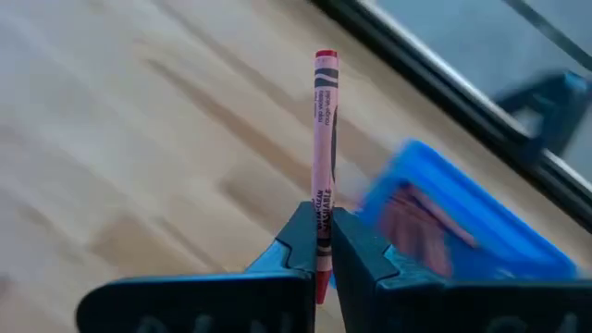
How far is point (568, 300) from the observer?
0.120 feet

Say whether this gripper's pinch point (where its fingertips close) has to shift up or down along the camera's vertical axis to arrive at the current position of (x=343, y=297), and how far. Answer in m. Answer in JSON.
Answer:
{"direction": "down", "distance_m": 0.018}

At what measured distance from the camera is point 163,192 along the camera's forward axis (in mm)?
230

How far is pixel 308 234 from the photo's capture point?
8.0cm

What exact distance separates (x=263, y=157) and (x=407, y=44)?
16.3cm

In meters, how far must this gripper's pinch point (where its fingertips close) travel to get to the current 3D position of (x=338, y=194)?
0.143

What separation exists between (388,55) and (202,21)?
0.544ft

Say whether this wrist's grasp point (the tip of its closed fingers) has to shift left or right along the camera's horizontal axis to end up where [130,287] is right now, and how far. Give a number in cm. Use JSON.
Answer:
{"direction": "left", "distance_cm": 3.1}

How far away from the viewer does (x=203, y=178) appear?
23.6cm

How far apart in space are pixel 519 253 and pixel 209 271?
0.241 meters

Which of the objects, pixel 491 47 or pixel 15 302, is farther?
pixel 491 47

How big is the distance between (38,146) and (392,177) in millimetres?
260

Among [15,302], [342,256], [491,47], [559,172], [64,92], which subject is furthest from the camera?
[491,47]

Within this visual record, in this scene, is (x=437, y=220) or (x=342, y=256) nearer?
(x=342, y=256)

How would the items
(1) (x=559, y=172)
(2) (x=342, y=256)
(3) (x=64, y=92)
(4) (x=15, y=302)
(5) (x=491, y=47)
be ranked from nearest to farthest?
(2) (x=342, y=256) → (4) (x=15, y=302) → (3) (x=64, y=92) → (1) (x=559, y=172) → (5) (x=491, y=47)

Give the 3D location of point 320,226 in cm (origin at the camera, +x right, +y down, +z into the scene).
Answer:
(0.6, 1.9, 9.6)

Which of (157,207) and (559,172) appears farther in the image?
(559,172)

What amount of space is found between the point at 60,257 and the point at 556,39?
6.250 feet

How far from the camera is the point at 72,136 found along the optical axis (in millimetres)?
226

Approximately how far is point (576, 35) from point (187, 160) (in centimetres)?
181.7

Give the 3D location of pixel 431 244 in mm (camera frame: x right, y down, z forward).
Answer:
(105, 64, 243)

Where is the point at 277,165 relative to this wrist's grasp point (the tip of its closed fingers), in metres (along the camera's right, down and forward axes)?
(-0.031, -0.019, 0.138)

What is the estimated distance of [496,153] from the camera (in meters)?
0.276

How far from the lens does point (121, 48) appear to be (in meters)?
0.242

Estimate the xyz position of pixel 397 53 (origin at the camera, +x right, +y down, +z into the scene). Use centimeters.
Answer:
(8.5, -10.1, 26.7)

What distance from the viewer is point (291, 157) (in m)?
0.250

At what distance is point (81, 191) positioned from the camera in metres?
0.221
